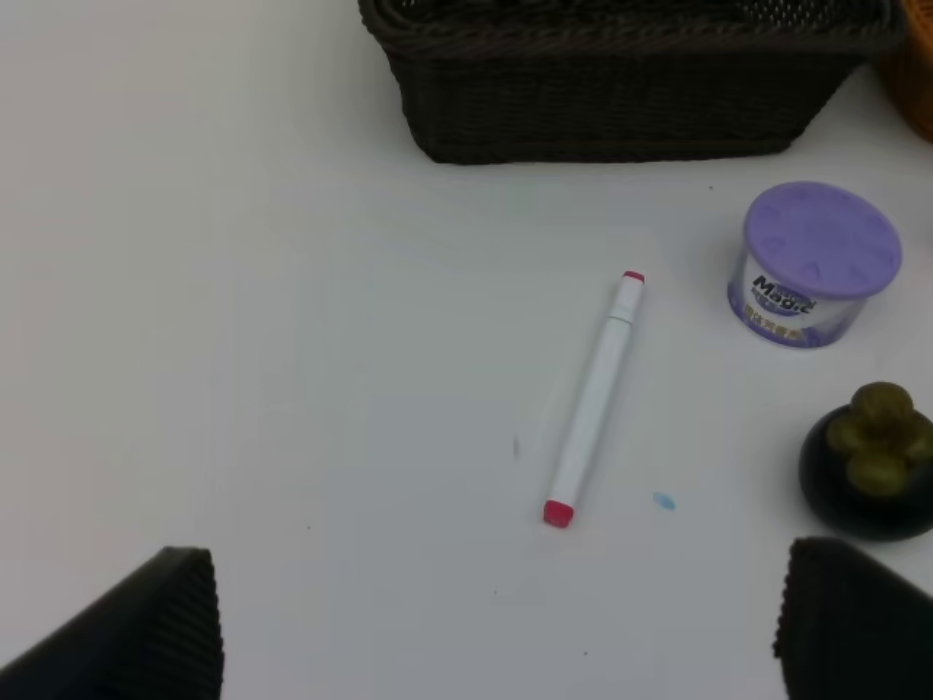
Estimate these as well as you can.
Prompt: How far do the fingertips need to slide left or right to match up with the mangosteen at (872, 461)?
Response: Right 0.209 m.

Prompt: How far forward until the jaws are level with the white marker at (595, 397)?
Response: 0.390 m.

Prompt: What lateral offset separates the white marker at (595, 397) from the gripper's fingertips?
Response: Right 0.074 m.

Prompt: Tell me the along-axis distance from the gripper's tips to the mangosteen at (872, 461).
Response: 0.309 m.

